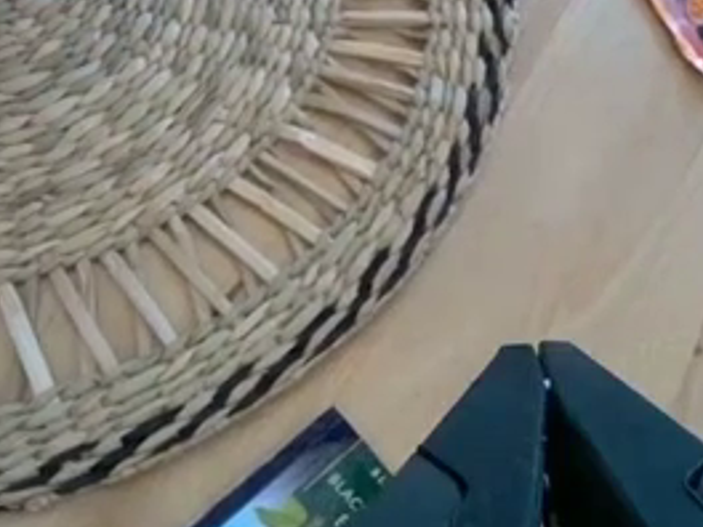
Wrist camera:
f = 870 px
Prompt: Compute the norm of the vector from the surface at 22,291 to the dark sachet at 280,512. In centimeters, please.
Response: 9.6 cm

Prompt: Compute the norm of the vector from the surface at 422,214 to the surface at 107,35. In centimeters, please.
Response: 11.7 cm

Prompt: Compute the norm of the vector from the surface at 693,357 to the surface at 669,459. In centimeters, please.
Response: 23.0 cm

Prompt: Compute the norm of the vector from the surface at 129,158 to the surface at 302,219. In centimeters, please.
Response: 5.6 cm

